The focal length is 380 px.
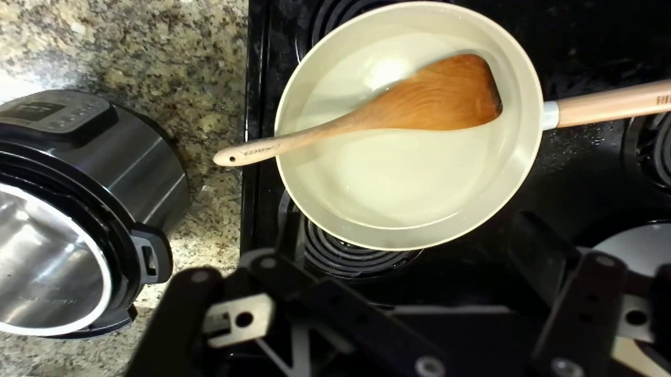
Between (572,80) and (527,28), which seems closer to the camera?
(527,28)

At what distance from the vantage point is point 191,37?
1.542ft

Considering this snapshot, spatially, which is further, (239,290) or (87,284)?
(87,284)

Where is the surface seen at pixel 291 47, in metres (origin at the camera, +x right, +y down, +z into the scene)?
(-0.051, -0.158, 0.426)

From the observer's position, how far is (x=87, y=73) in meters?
0.491

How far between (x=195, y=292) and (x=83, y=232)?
1.055ft

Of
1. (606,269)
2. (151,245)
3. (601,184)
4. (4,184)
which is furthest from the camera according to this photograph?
(601,184)

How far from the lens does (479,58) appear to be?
41.1 centimetres

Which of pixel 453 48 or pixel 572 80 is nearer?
pixel 453 48

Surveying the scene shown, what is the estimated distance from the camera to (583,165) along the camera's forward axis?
1.688ft

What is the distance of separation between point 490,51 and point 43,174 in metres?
0.448

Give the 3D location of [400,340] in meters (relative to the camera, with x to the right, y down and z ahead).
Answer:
(0.012, 0.030, 0.075)

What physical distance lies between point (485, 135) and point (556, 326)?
41.1cm

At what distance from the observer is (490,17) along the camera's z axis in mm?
423

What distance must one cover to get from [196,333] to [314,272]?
50.3cm

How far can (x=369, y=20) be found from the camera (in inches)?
14.38

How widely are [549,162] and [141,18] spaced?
1.789 feet

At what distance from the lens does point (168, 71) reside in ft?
1.610

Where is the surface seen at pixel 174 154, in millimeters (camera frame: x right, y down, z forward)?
(-212, -45, 498)

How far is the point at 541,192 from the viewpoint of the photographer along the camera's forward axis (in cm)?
53.3

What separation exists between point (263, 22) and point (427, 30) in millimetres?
171

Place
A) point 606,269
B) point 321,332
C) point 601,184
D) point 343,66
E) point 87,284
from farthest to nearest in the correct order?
point 601,184 > point 87,284 > point 343,66 > point 606,269 > point 321,332

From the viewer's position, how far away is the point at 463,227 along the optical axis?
18.43 inches
